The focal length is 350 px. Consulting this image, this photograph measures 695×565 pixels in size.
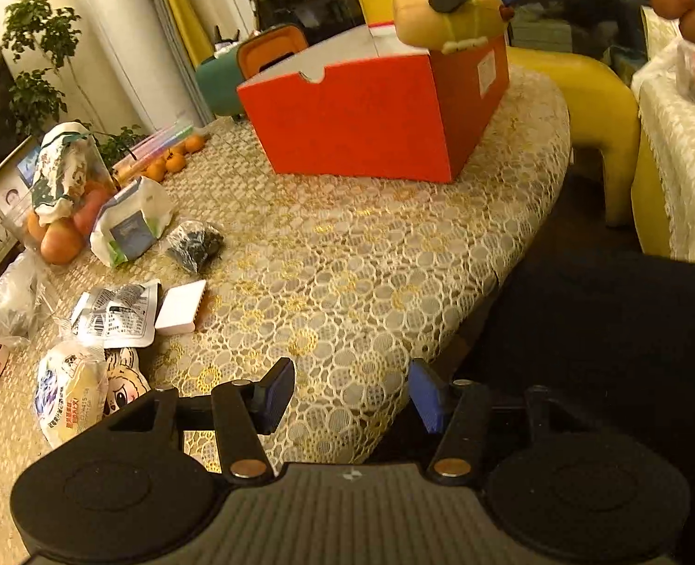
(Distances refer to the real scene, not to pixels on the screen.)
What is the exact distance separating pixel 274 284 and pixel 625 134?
0.83 meters

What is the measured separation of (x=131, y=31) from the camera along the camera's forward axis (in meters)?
1.07

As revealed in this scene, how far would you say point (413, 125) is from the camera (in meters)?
0.24

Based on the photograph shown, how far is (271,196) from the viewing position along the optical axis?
336 mm

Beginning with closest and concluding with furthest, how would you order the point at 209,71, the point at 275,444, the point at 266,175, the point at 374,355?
the point at 275,444, the point at 374,355, the point at 266,175, the point at 209,71

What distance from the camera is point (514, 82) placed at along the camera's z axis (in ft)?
1.29

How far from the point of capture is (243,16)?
123.9 cm

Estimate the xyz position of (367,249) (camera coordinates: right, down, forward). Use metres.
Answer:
(0.014, -0.023, 0.240)

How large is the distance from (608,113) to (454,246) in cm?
70.4

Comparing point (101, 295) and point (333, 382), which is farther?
point (101, 295)

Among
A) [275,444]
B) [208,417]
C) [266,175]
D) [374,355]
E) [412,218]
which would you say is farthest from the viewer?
[266,175]

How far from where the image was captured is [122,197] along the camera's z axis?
32.4 centimetres

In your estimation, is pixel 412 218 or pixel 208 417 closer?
pixel 208 417

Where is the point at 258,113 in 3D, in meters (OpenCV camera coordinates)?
(-0.089, -0.167, 0.308)

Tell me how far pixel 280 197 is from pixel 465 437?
0.30m

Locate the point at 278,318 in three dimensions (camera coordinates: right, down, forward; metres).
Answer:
(-0.044, 0.023, 0.222)

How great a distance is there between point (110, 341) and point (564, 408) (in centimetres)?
26.5

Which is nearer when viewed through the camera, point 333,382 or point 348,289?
point 333,382

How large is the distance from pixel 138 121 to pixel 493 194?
1904 mm

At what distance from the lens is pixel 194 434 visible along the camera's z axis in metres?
0.18

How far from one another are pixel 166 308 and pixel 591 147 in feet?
2.90

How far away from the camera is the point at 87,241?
1.513 feet

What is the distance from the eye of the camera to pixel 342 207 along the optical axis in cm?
28.5
